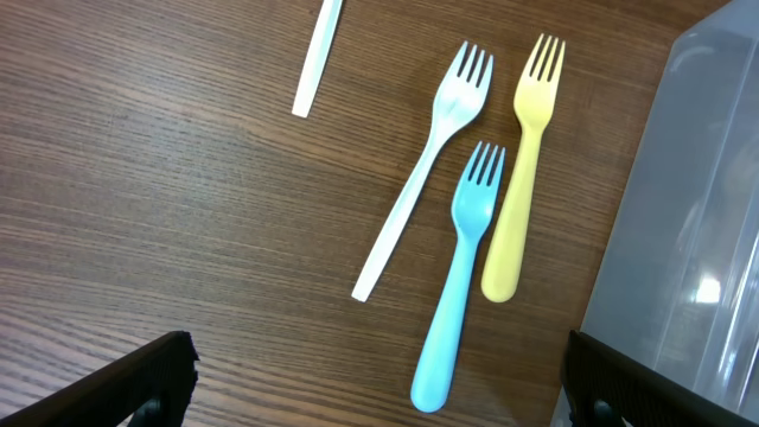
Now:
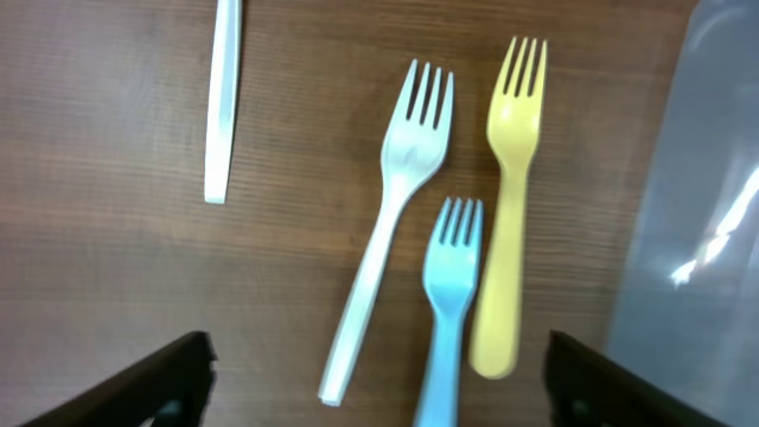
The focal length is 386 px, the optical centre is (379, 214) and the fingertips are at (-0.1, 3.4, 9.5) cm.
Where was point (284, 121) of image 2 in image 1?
[363, 66]
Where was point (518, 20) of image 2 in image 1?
[546, 27]
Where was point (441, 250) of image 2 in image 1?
[468, 186]
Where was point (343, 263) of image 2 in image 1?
[389, 183]
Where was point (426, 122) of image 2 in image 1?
[471, 82]
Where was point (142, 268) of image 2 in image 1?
[231, 155]
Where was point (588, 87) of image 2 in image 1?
[592, 85]
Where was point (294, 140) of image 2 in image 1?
[369, 81]
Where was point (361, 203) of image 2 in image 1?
[410, 140]
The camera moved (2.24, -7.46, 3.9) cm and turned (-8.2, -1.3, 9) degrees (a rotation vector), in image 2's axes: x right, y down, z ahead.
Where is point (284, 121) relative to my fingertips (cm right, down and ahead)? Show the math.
Same point in image 1: (363, 66)
Lens distortion: small
Corrected for the turn = (363, 66) rotated by (8.2, 1.3, -9) degrees = (342, 3)
Parallax in y = 3 − 121 = -118 px
Pixels from centre = 3 − 214 = -211 px
Depth = (focal length × move down − pixels from centre × move ahead) ÷ parallax = (386 × (-7.46) − (-211) × 3.9) ÷ (-118) = (-2879.56 − (-822.9)) ÷ (-118) = -2056.66 ÷ (-118) = 17.4 cm
Right of the camera = (x − centre x) × depth ÷ focal length = (284 − 379) × 17.4 ÷ 386 = -4.3 cm
Down from the camera = (y − centre y) × depth ÷ focal length = (121 − 214) × 17.4 ÷ 386 = -4.2 cm
Offset = (right, down, depth) − fingertips = (-4.3, -4.2, 17.4) − (-0.1, 3.4, 9.5) = (-4.2, -7.6, 7.9) cm
Between the fingers? no
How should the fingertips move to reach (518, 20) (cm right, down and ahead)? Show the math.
Same point in image 1: (546, 27)
Lens distortion: small
Corrected for the turn = (546, 27) rotated by (8.2, 1.3, -9) degrees = (533, -77)
Parallax in y = -77 − 20 = -97 px
Pixels from centre = -77 − 214 = -291 px
Depth = (focal length × move down − pixels from centre × move ahead) ÷ parallax = (386 × (-7.46) − (-291) × 3.9) ÷ (-97) = (-2879.56 − (-1134.9)) ÷ (-97) = -1744.66 ÷ (-97) = 18.0 cm
Right of the camera = (x − centre x) × depth ÷ focal length = (518 − 379) × 18.0 ÷ 386 = 6.5 cm
Down from the camera = (y − centre y) × depth ÷ focal length = (20 − 214) × 18.0 ÷ 386 = -9.0 cm
Offset = (right, down, depth) − fingertips = (6.5, -9.0, 18.0) − (-0.1, 3.4, 9.5) = (6.6, -12.4, 8.5) cm
Between the fingers? no
